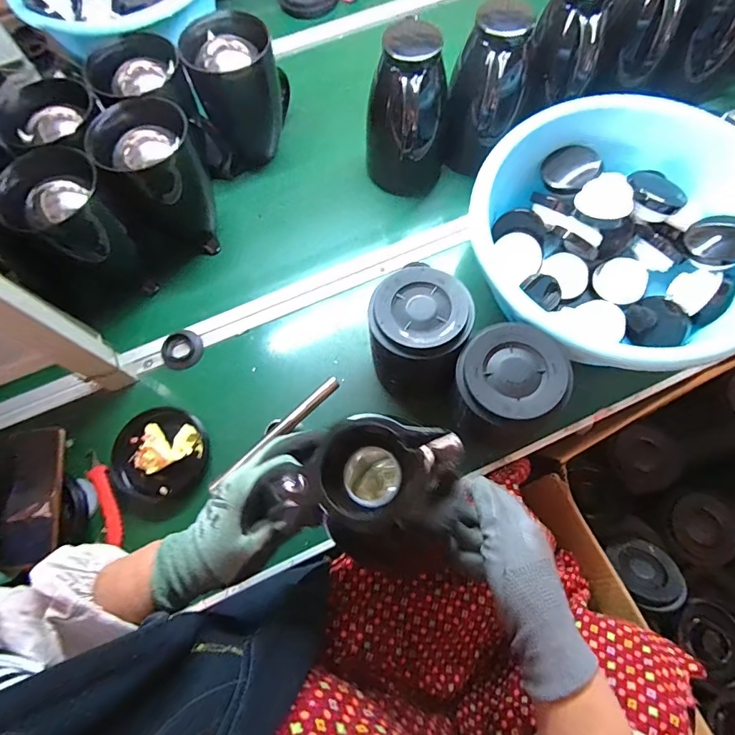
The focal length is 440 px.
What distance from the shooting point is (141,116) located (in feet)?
1.837

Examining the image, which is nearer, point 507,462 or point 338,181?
point 507,462

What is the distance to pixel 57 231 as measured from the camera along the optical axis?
505 mm

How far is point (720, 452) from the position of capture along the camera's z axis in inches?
27.07

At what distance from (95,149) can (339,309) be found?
1.181ft

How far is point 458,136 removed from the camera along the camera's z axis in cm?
68.8

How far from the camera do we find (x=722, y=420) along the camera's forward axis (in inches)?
26.95

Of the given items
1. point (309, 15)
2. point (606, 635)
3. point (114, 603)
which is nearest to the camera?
point (114, 603)

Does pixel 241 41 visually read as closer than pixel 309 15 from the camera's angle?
Yes

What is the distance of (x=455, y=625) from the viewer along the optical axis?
0.437 m

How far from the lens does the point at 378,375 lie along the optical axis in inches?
23.65

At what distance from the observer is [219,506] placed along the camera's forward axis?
0.334 m

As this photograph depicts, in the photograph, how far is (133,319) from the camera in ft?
2.116

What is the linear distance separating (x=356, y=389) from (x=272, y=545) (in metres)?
0.303

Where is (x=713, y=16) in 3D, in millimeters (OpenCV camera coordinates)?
(524, -531, 663)

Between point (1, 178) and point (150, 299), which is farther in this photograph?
point (150, 299)

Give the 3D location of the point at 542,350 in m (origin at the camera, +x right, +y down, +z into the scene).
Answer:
(0.192, -0.018, 0.481)

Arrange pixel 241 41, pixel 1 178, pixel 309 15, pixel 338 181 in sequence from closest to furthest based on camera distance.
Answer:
pixel 1 178
pixel 241 41
pixel 338 181
pixel 309 15

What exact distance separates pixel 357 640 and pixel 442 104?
2.218ft

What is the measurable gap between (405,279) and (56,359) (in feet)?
1.426

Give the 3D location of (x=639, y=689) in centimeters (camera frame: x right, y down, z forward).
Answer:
(24.2, 28.6, 38.9)

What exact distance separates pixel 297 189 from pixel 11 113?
1.236 feet

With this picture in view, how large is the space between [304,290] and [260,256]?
9.7 cm
